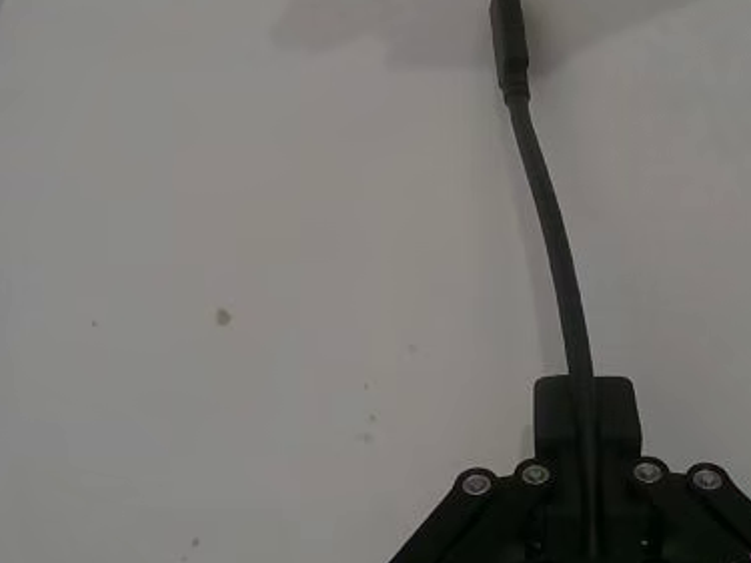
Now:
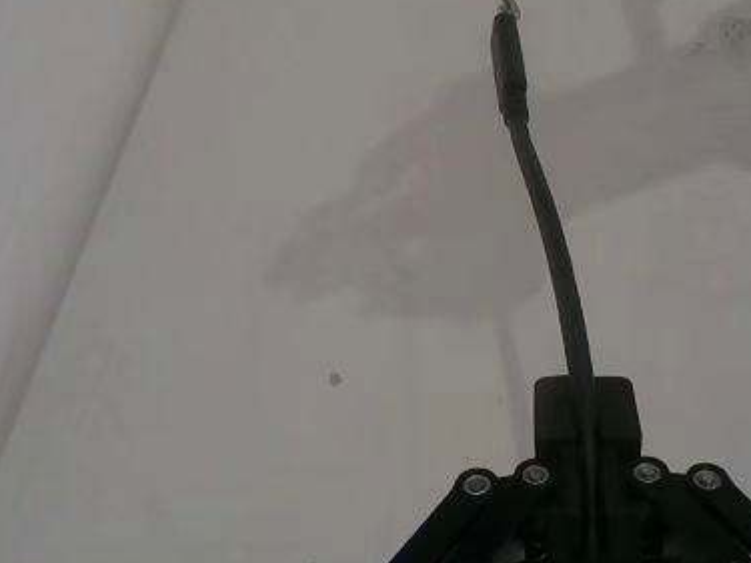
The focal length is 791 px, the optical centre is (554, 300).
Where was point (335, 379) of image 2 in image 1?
[222, 317]
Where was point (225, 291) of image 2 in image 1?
[104, 209]
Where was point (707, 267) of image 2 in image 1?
[674, 179]
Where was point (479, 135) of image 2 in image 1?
[399, 12]
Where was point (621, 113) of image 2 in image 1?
out of view
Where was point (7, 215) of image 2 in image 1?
out of view
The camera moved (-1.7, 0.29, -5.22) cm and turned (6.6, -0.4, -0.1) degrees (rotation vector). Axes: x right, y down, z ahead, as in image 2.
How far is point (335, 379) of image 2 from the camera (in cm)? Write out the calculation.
Match in image 1: (222, 317)
Lens distortion: small
With the camera's turn undone = (222, 317) rotated by (-6.6, 0.4, 0.1) degrees = (225, 408)
Parallax in x = 225 - 335 = -110 px
Pixels from centre = 225 - 554 = -329 px
Depth = (focal length * move right - pixels from centre * move ahead) / parallax = (791 * (-1.7) - (-329) * (-5.22)) / (-110) = (-1344.7 - 1717.38) / (-110) = -3062.08 / (-110) = 27.8 cm
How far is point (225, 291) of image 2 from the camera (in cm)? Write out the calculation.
Match in image 1: (104, 209)
Lens distortion: small
With the camera's turn undone = (104, 209) rotated by (-6.6, 0.4, 0.1) degrees = (114, 300)
Parallax in x = 114 - 225 = -111 px
Pixels from centre = 114 - 554 = -440 px
Depth = (focal length * move right - pixels from centre * move ahead) / parallax = (791 * (-1.7) - (-440) * (-5.22)) / (-111) = (-1344.7 - 2296.8) / (-111) = -3641.5 / (-111) = 32.8 cm
